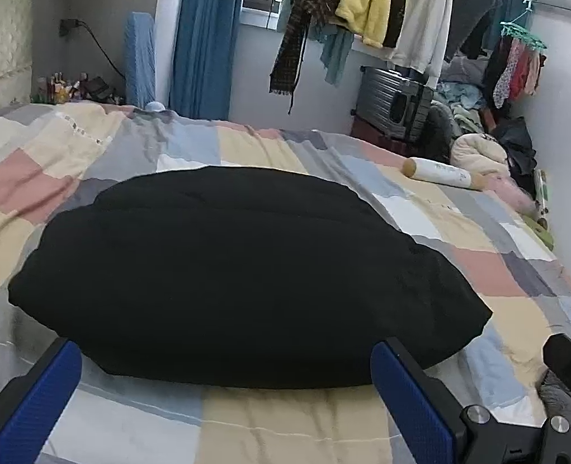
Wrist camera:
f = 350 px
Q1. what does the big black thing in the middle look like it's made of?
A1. soft fabric

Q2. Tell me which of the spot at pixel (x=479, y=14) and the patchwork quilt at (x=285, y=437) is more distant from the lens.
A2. the spot at pixel (x=479, y=14)

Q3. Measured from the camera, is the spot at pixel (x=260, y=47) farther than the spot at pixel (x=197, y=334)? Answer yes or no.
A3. yes

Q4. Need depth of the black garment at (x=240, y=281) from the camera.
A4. 12.4in

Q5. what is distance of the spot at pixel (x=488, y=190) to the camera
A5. 49.5in

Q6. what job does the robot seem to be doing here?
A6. probably folding or tidying laundry

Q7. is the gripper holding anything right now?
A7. no, it doesn't look like it's holding anything.

